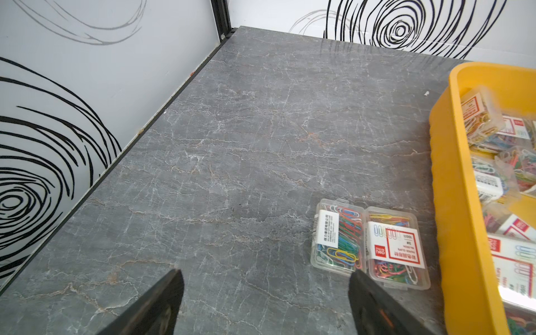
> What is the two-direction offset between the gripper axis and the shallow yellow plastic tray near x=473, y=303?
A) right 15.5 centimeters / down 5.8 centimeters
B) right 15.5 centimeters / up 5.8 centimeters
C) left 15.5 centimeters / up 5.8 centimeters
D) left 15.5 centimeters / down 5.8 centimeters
A
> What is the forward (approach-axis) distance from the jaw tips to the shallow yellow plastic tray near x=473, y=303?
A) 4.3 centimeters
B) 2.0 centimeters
B
